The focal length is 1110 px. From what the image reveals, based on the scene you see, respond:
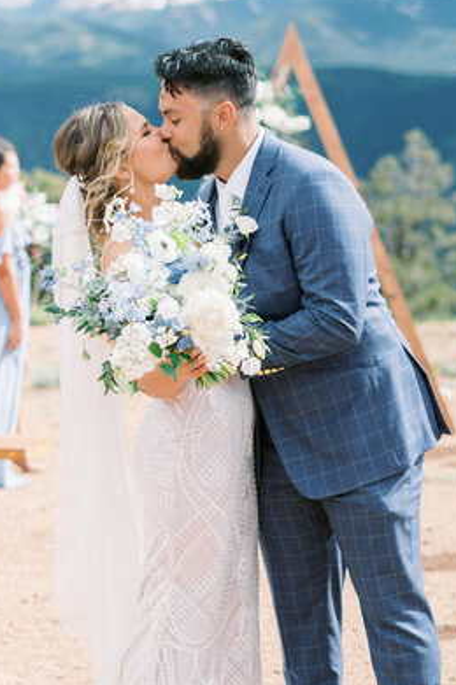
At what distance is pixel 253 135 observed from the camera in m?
2.96

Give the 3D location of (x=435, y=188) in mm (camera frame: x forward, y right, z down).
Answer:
(37600, 6964, -5161)

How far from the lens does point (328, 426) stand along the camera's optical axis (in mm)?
2857

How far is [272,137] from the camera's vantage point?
3.00 meters

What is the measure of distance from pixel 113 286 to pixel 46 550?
3774 millimetres

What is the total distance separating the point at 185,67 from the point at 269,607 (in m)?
3.05

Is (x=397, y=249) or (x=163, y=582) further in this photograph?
(x=397, y=249)

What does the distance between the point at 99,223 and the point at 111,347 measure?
0.35 m

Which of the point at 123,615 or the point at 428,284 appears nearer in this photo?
the point at 123,615

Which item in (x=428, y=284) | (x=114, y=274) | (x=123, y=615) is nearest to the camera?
(x=114, y=274)

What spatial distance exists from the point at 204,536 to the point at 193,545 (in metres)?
0.04

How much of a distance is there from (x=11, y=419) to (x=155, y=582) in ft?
15.2

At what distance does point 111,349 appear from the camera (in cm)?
310

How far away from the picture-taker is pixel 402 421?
288 cm

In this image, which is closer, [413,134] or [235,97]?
[235,97]

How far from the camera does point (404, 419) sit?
2.89 meters

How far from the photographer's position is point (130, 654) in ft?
10.3

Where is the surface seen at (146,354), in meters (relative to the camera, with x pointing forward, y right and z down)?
(2.58, -0.19, 0.03)

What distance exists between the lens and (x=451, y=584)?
5468 mm

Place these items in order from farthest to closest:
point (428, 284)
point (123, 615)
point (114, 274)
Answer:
1. point (428, 284)
2. point (123, 615)
3. point (114, 274)

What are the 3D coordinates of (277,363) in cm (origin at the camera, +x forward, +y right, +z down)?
(276, 12, 5)

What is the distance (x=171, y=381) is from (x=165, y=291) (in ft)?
1.02

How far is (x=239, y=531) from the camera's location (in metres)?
3.09
